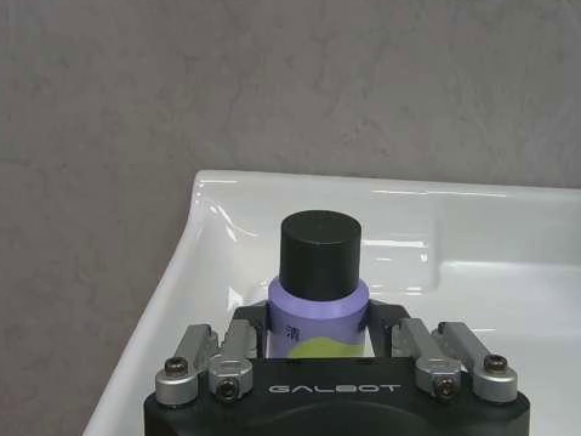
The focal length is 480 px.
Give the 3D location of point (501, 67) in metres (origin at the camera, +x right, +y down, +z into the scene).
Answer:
(0.173, -0.124, 0.387)

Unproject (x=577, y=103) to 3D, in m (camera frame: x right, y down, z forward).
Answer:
(0.243, -0.096, 0.397)

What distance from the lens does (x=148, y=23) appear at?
0.381m

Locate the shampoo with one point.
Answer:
(319, 295)

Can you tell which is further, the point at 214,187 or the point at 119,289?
the point at 119,289

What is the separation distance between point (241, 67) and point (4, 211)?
10.67 inches

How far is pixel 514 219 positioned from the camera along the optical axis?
0.414 metres

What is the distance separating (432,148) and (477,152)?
0.040 metres

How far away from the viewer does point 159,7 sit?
376 mm

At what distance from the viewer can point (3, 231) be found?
0.468 m

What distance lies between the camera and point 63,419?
0.578 m

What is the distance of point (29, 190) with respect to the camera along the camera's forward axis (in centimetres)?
44.8

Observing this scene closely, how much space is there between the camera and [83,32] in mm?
385

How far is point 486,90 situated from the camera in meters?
0.395

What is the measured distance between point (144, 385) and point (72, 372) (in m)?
0.368

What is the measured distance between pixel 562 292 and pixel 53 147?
1.501 ft

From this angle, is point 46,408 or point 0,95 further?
point 46,408

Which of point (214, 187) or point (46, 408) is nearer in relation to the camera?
point (214, 187)
